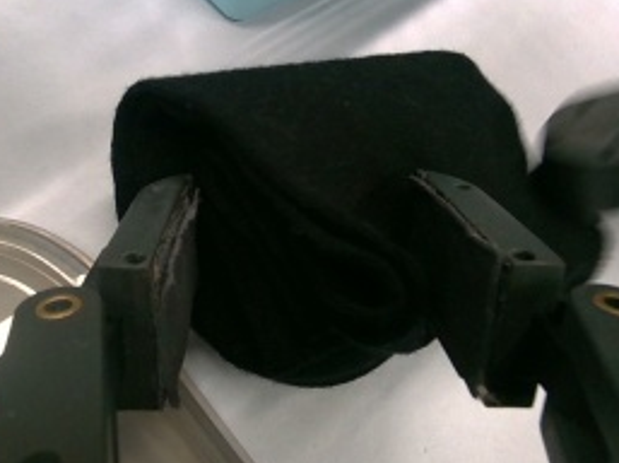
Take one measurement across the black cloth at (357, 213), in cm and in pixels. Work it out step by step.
Physical span ≈ 6.7 cm
Opposite edges: (342, 62), (373, 367)
Span in pixels = √((373 − 342)² + (367 − 62)²) = 307 px
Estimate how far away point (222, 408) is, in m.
0.111
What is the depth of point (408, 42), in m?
0.178
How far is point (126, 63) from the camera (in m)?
0.144
